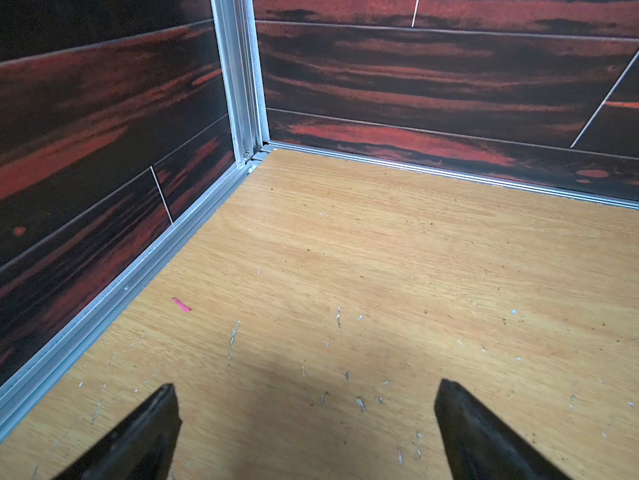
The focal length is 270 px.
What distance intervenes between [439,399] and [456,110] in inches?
14.76

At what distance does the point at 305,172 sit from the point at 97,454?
379mm

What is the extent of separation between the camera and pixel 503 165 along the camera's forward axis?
0.390m

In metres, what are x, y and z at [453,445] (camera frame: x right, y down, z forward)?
(0.035, 0.051, 0.072)

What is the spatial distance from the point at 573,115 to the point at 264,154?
405mm

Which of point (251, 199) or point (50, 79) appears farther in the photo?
point (251, 199)

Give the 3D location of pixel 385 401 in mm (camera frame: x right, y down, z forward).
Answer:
(44, 103, 186)

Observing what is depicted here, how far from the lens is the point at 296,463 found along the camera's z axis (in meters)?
0.158

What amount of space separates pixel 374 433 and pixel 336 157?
36.5cm

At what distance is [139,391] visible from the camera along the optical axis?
7.12 inches

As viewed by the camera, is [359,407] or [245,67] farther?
[245,67]

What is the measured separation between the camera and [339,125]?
0.415 m

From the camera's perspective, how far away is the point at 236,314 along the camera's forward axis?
0.227 m

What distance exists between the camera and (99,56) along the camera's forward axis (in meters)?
0.219

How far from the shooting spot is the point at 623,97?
316 millimetres

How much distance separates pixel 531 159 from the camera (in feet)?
1.237

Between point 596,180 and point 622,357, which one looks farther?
point 596,180

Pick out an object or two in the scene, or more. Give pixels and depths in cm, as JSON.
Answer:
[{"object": "side rail", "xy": [98, 316], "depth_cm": 23.3}]
